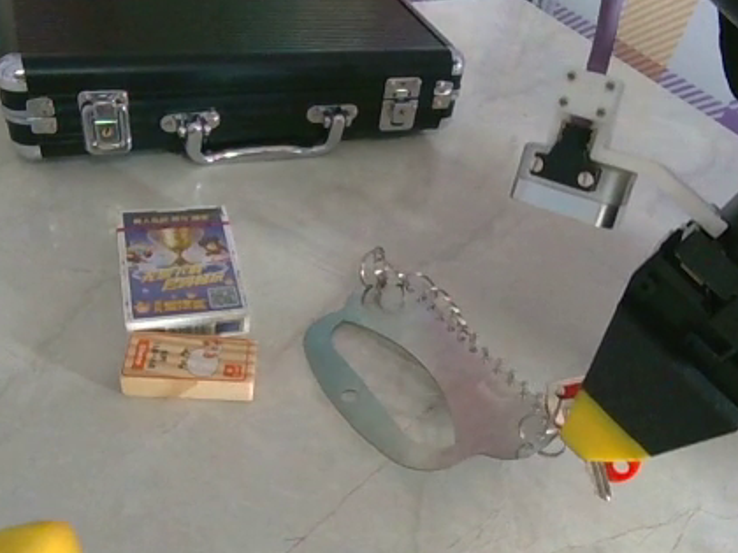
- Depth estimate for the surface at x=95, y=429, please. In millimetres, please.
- 314 mm.
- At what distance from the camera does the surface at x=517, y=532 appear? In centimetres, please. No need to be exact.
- 31 cm.
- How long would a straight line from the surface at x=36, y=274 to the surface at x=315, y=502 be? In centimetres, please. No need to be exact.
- 20 cm.
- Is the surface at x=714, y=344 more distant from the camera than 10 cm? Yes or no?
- Yes.
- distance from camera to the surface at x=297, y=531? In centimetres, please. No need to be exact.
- 29 cm.
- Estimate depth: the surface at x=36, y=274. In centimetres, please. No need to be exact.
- 38 cm.
